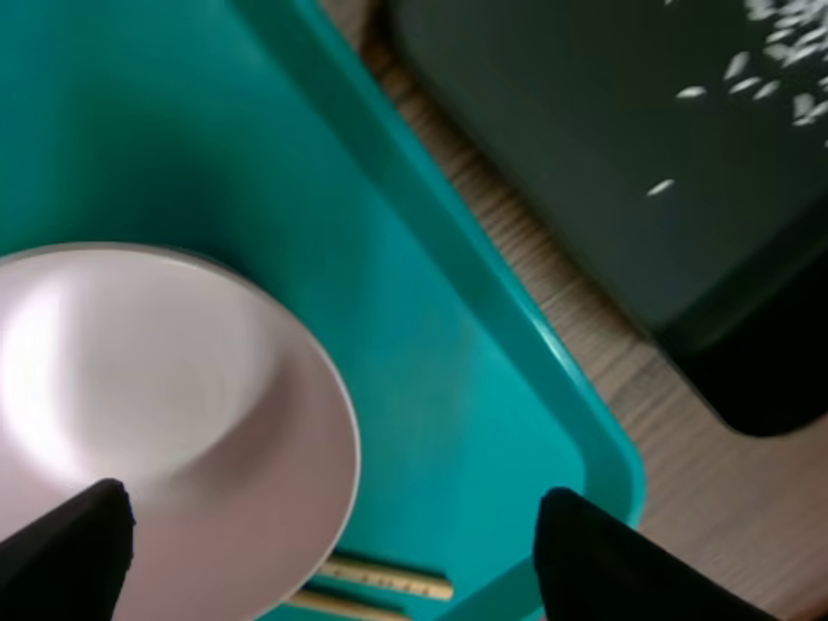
Q: If the small white bowl near column 102, row 361 were moved to the right, would it end up farther from the gripper? True or false?
A: False
Q: Gripper should approach the teal tray near column 187, row 126. Up or down in the image?
A: up
Q: In this frame, does nudging the gripper right put more distance between it and the teal tray near column 187, row 126? True or false?
A: True
Q: Does the teal tray near column 187, row 126 need to move down or up in the image so that it reaches the small white bowl near column 102, row 361?
A: down
Q: do the fingertips overshoot the teal tray near column 187, row 126 when the gripper goes 73 millimeters forward? True or false?
A: False
